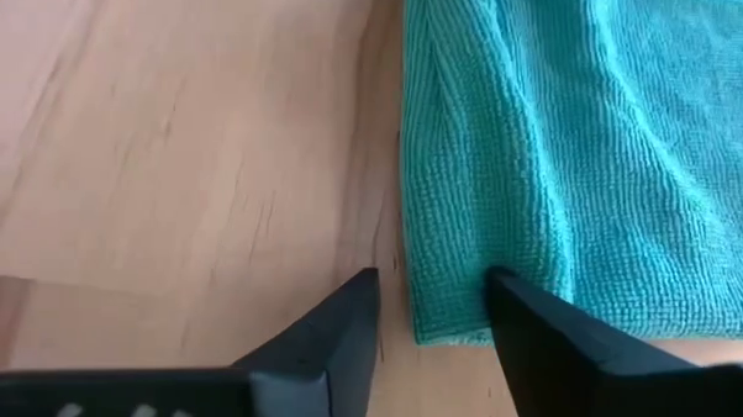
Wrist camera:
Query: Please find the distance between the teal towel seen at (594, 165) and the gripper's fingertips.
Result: ~0.061 metres
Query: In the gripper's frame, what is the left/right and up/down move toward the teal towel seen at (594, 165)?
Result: right 0.049 metres, up 0.028 metres
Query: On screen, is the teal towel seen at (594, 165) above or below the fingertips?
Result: above
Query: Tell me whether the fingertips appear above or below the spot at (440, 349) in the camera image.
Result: above
